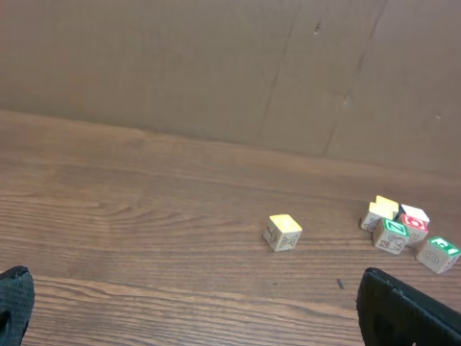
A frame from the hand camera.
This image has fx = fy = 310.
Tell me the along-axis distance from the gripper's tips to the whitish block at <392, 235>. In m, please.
0.249 meters

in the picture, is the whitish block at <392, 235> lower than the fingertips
no

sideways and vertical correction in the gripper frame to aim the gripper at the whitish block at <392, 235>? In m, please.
0.256 meters right; 0.172 meters down

